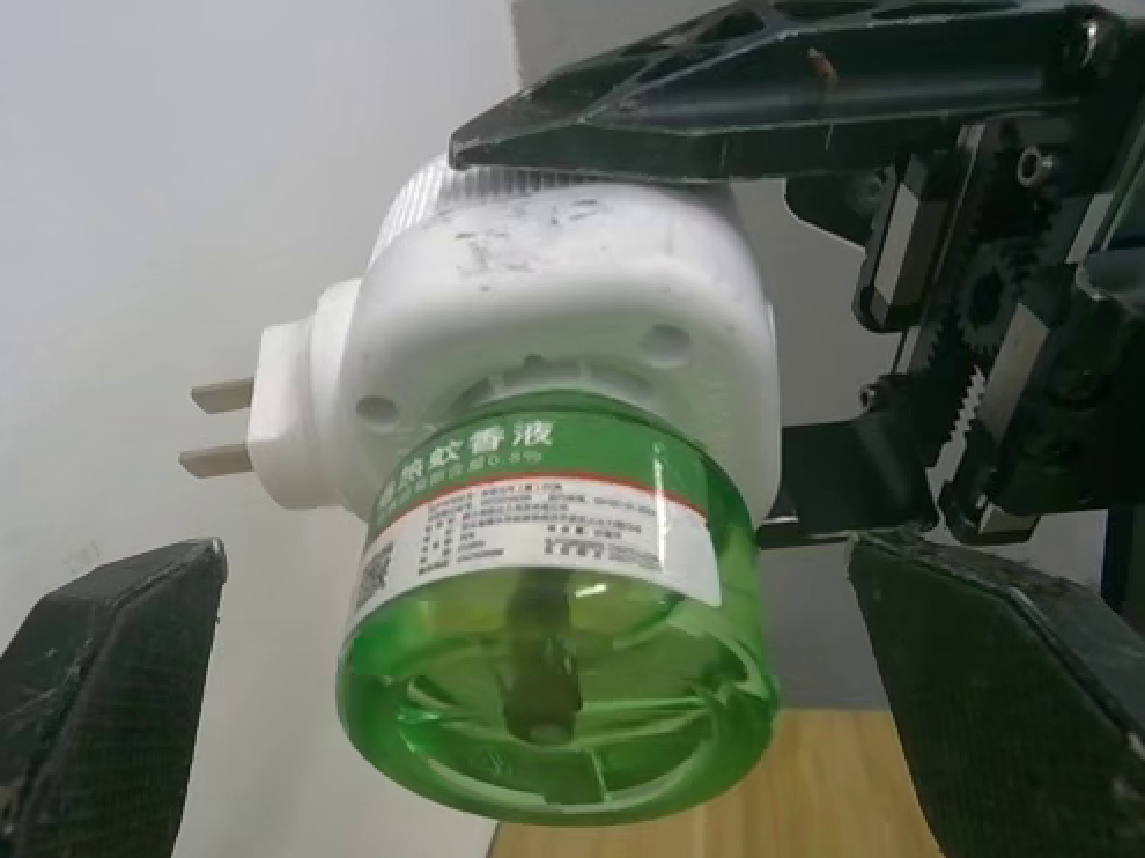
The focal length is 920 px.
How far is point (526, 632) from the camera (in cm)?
8.0
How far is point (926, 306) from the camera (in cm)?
13.8
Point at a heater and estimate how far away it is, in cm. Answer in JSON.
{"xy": [540, 327], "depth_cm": 9.2}
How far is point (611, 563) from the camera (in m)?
0.078
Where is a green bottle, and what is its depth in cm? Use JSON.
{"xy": [549, 630], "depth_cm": 8.0}
